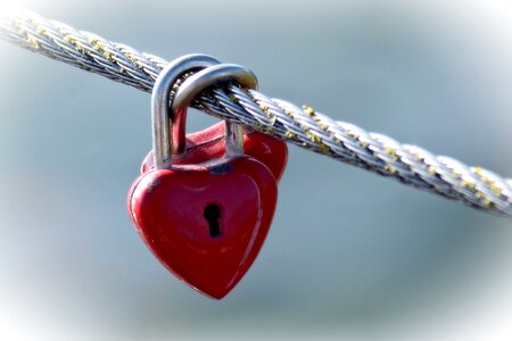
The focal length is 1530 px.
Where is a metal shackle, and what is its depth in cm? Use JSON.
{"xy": [184, 97], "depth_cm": 37.7}
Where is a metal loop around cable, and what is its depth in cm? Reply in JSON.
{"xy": [167, 117], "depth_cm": 38.0}
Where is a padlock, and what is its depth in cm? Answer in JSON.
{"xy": [205, 191], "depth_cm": 38.6}
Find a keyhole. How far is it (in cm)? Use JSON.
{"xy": [213, 218], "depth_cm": 39.0}
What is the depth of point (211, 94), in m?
0.38
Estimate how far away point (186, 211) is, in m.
0.39
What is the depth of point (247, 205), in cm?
39.1
